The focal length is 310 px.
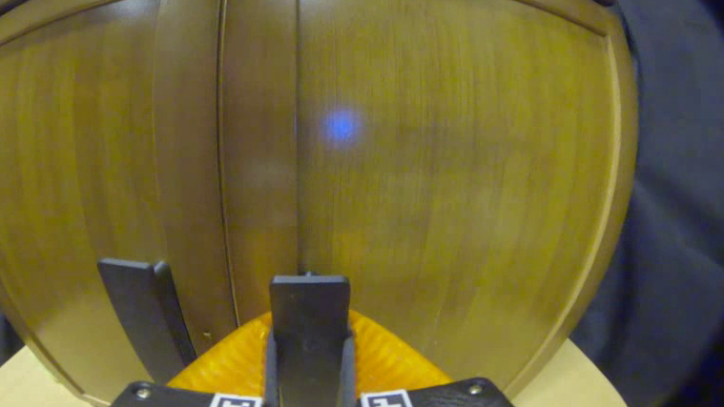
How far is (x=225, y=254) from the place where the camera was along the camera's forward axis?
14.3cm

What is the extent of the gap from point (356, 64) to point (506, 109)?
0.090m

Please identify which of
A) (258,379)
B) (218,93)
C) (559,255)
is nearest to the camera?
(258,379)

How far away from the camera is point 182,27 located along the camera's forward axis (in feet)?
0.323

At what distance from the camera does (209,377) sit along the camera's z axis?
7.8 cm

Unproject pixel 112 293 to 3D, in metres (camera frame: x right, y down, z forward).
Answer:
(-0.136, 0.061, 0.123)

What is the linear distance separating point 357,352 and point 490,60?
0.574 feet

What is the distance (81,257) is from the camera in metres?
0.139

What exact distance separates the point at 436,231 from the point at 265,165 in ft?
0.339

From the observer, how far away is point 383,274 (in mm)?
178

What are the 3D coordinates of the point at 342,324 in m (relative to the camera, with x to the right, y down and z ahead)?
(-0.006, 0.057, 0.118)

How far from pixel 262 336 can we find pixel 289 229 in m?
0.060

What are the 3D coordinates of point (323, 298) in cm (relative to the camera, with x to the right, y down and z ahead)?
(-1.4, 4.3, 11.5)

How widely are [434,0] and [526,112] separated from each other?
0.090m

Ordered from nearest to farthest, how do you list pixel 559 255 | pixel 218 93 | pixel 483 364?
pixel 218 93, pixel 559 255, pixel 483 364

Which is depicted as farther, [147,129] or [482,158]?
[482,158]

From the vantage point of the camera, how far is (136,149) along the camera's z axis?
12.5 cm

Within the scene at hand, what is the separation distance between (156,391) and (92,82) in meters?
0.171

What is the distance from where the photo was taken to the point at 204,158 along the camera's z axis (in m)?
0.124

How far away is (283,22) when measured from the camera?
112 mm

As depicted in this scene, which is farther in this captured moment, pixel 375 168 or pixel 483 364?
pixel 483 364

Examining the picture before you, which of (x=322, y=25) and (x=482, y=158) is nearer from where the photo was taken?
(x=322, y=25)

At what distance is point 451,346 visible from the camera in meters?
0.219
